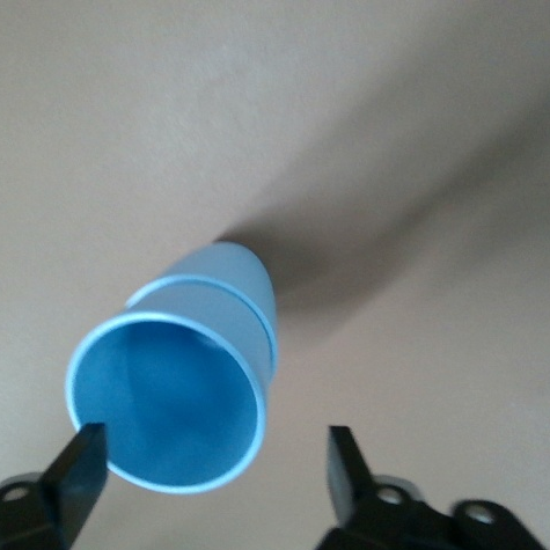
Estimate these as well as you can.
In the wrist camera view, aligning the jaws with the grey-blue cup at pixel [235, 278] takes a move of zero centimetres to the right and five centimetres up.
The distance separating the sky blue cup at pixel [167, 401] from the fingertips is five centimetres.
The distance between the lens and the grey-blue cup at pixel [235, 278] is twenty-one centimetres.
